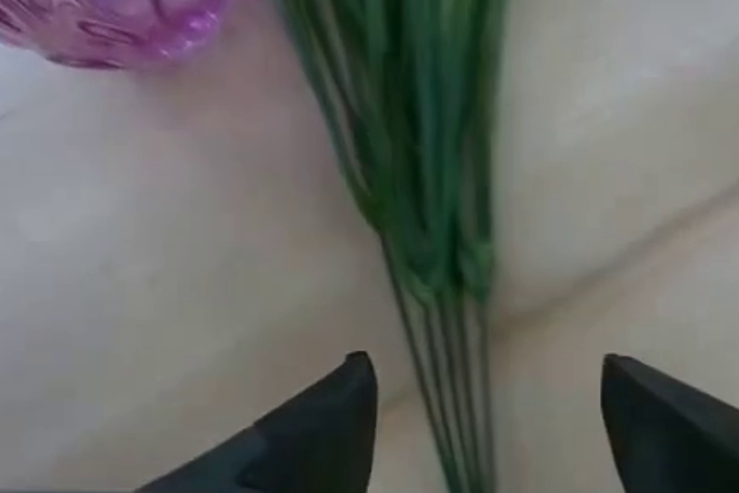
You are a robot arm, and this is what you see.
Input: Work out whether, in its camera frame, the gripper shifts up or down to point straight at the pink vase @ (93, 7).
Output: up
Input: Where does the pink vase @ (93, 7) sit laterally compared with the fingertips, in cm? Number only. Use signs: + is right.
Output: -7.6
Input: How far ahead along the tool axis is the pink vase @ (93, 7) from the TCP, in cm? Number only.
Output: 1.9
